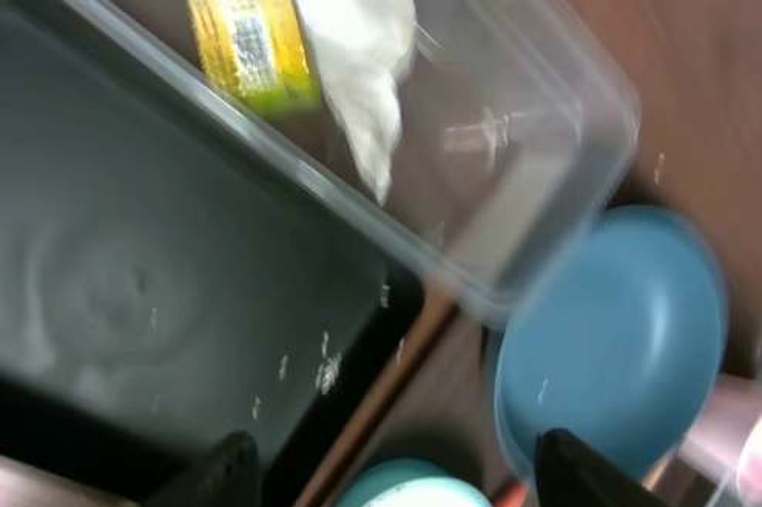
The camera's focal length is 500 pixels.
How far the fingers are from the light-blue bowl seen at (613, 347)?
=> About 35.2cm
